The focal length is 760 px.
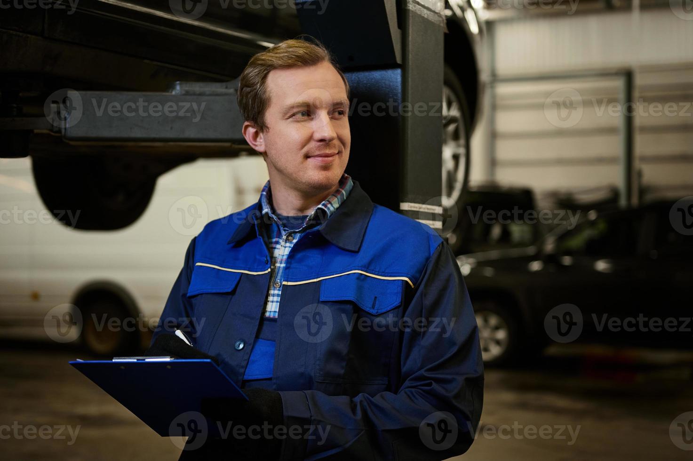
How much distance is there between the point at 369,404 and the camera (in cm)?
162

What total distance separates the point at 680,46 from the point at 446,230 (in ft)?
45.0

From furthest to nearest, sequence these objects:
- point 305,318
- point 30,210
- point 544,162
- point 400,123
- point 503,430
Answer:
point 544,162 > point 30,210 > point 503,430 > point 400,123 > point 305,318

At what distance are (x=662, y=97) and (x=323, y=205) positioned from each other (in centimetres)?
1526

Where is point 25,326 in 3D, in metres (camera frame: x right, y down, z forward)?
(-3.38, 1.01, 7.98)

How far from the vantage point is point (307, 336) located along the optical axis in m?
1.68

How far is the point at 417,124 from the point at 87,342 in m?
6.40

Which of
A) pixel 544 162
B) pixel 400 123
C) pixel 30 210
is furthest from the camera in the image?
pixel 544 162

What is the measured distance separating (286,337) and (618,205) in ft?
44.1

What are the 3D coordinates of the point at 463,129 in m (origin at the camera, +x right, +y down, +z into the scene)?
(0.61, -0.53, 3.95)

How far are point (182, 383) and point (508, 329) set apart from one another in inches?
240

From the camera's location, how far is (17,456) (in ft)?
15.3

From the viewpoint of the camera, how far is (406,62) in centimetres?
225

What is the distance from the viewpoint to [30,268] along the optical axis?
7.84 metres

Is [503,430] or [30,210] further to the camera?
[30,210]

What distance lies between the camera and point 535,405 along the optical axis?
594cm

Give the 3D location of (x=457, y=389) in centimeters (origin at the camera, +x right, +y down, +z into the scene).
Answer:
(23, 33, 158)

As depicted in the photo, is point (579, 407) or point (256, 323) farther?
point (579, 407)

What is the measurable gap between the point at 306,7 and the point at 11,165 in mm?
6397

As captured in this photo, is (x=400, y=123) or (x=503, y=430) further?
(x=503, y=430)

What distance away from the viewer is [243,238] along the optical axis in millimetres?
1906

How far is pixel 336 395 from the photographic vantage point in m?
1.65

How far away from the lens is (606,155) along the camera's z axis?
15.5m
